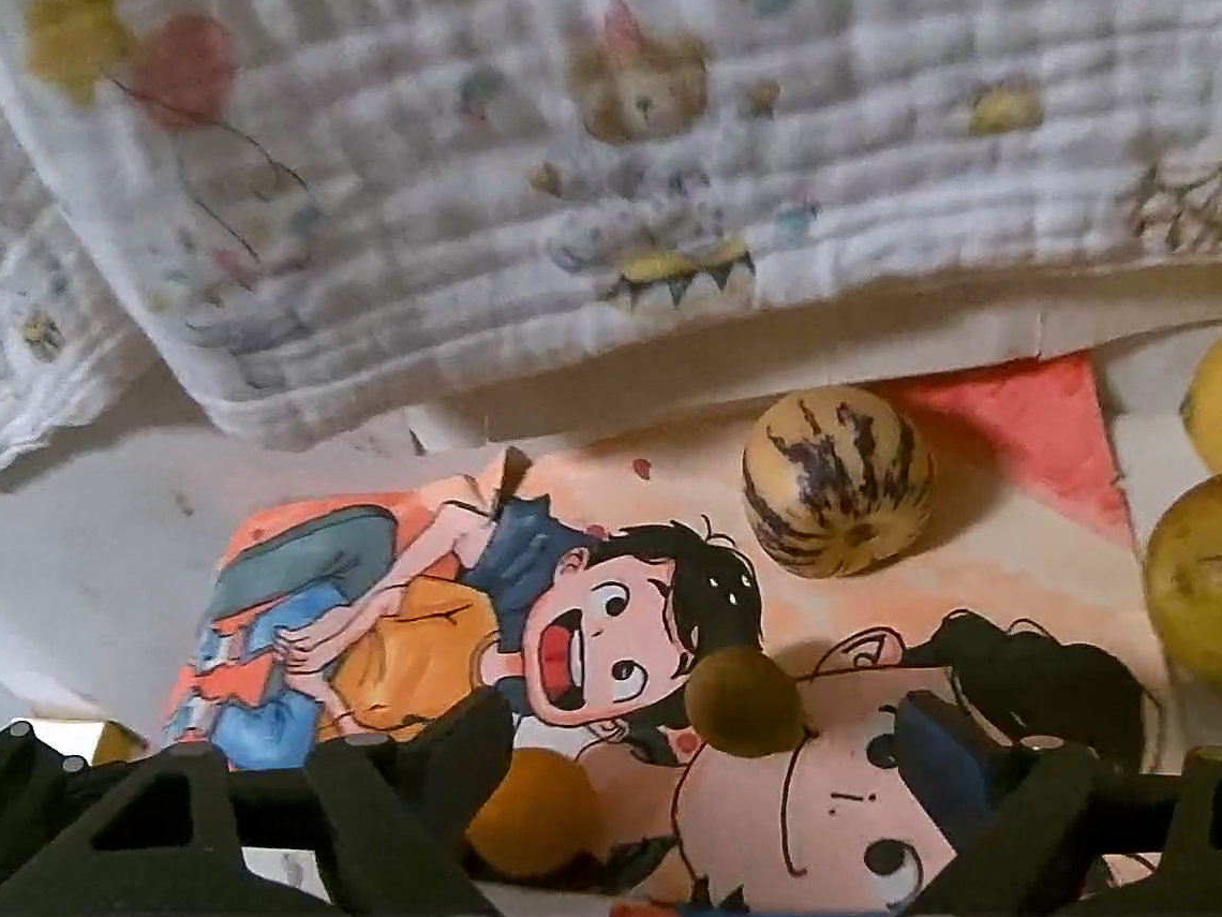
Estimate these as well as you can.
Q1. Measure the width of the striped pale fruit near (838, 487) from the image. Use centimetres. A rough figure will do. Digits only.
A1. 5

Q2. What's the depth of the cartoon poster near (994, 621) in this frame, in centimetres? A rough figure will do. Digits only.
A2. 20

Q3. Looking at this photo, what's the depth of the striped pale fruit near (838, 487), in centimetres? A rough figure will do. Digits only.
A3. 20

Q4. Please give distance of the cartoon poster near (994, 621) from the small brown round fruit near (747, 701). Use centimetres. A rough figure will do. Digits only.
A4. 7

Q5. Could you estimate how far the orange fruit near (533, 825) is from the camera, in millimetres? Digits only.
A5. 182

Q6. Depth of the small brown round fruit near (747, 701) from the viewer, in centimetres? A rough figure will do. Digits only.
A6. 19

